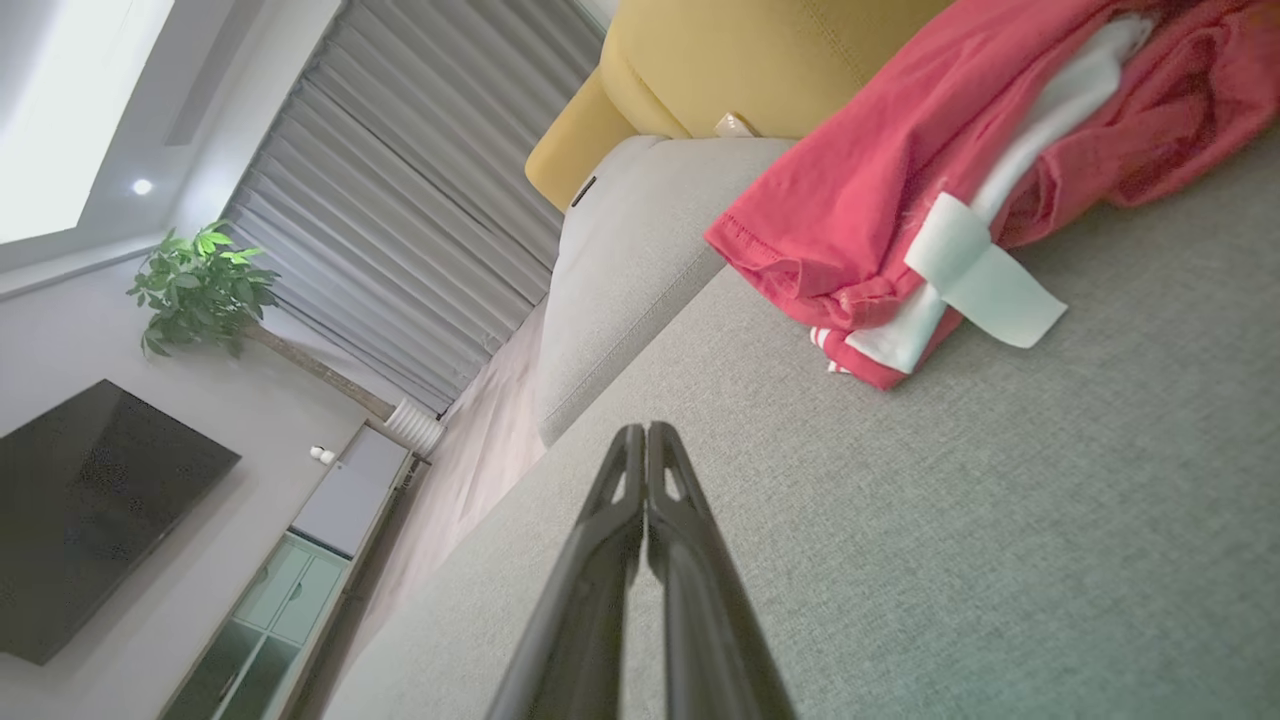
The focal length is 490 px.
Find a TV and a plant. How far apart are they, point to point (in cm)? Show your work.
TV: pixel (89, 510), depth ≈ 189.7 cm
Plant: pixel (199, 285), depth ≈ 270.5 cm
Difference across the image ≈ 112.6 cm
Depth difference = 270.5 − 189.7 = 80.8 cm
Distance = √(difference across the image² + depth difference²) = √(112.6² + 80.8²) = 138.6 cm
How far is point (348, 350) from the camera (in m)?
3.914
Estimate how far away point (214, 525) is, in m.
2.309
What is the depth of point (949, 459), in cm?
16.3
